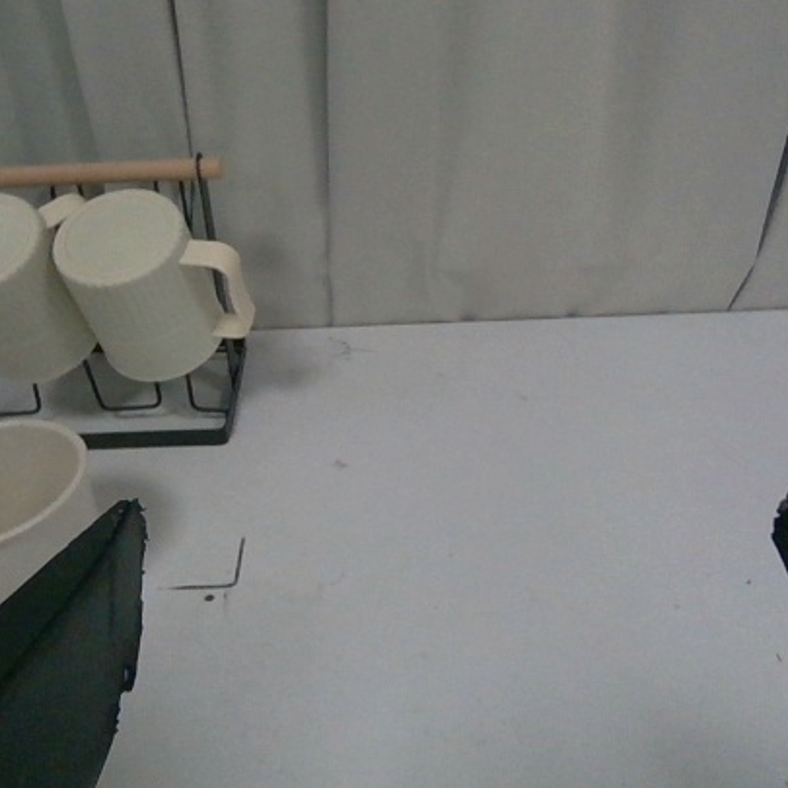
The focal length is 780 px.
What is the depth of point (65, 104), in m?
0.525
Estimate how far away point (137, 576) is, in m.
0.097
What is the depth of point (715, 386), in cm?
57.0
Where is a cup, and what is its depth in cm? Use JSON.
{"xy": [129, 261], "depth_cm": 42.6}
